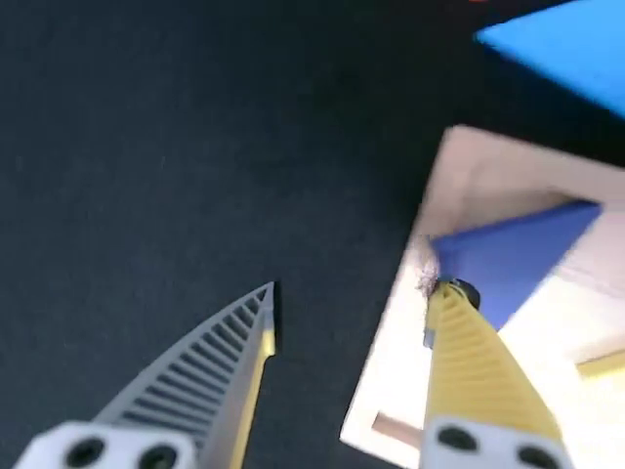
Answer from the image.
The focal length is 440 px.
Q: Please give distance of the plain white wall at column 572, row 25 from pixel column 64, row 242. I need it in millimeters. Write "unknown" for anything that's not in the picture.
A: unknown
Q: Is the purple triangle less than 50 millimetres from the camera? Write "unknown" for anything that's not in the picture.
A: No
Q: For the log: distance between pixel column 584, row 237 and pixel column 497, row 228 in millimeters?
A: 23
Q: Say how far the wooden tray at column 468, row 162 is from pixel column 73, row 252. I need it in millimeters. Write "unknown" for anything that's not in the picture.
A: 141
Q: Let me know the depth of pixel column 242, row 61. I need it in millimeters.
A: 129
